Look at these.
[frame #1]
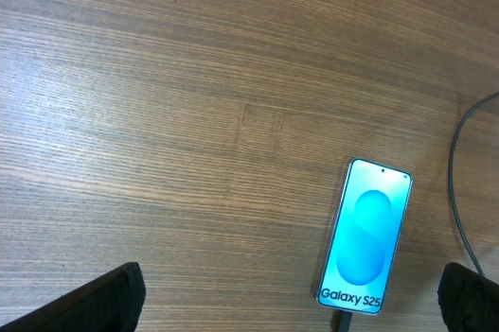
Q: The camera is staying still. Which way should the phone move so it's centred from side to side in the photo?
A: left
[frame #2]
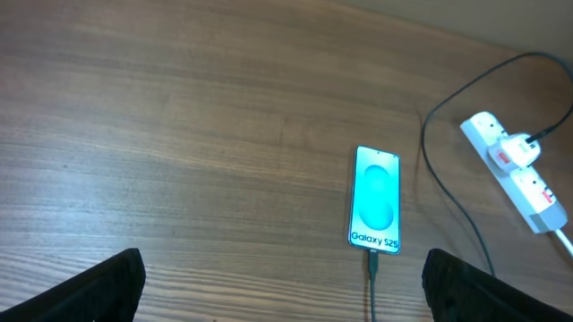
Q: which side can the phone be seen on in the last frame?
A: right
